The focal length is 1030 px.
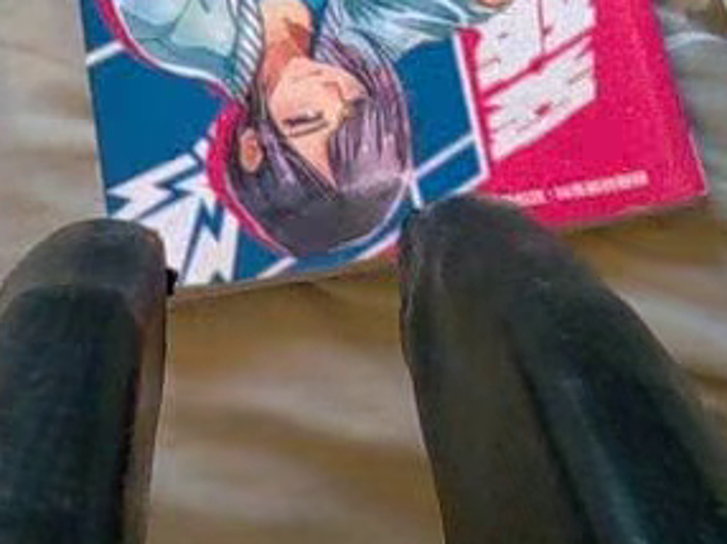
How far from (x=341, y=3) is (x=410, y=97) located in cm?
3.2

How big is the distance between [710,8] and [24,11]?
182 millimetres

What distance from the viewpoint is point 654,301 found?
0.853 ft

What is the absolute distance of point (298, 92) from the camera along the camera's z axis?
26.1 centimetres

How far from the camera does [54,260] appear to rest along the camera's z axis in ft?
0.268

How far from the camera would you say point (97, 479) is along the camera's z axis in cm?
5.9

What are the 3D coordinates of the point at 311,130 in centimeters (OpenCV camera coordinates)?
(-1.4, -3.6, 25.9)

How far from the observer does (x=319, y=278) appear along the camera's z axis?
25.4cm

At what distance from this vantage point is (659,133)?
258mm

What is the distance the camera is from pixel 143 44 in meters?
0.260

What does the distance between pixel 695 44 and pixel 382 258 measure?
0.321 feet

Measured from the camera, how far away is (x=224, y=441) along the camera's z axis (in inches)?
10.02

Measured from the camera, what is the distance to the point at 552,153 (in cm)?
25.9

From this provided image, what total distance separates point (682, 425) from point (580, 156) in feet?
0.651

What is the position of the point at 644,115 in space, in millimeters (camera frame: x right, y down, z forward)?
(68, -39, 259)

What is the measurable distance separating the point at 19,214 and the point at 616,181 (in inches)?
5.99

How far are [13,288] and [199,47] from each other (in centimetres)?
19.5

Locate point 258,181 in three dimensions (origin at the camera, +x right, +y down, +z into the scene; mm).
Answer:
(-28, -23, 255)
